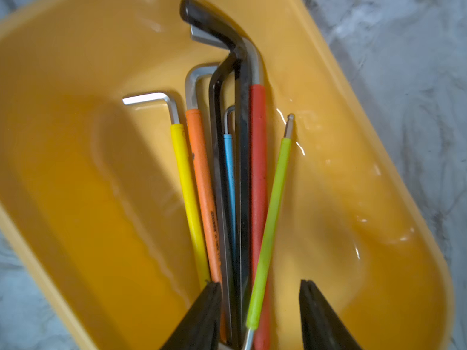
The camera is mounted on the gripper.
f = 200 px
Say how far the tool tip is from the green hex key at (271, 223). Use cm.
5.0cm

